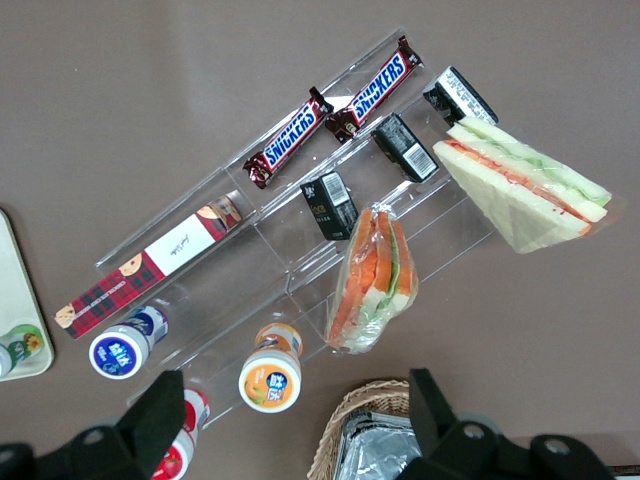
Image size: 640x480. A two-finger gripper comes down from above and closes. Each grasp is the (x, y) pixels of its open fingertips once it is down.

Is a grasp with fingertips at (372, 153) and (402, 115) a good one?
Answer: Yes

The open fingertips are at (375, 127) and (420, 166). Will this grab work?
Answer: No

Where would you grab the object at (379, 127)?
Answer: [[388, 170], [414, 131]]

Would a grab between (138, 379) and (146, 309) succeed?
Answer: Yes

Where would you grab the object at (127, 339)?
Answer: [[105, 319], [154, 366]]

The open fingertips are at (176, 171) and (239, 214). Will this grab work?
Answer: No

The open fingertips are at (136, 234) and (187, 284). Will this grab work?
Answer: Yes

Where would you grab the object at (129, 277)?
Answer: [[142, 242], [176, 281]]

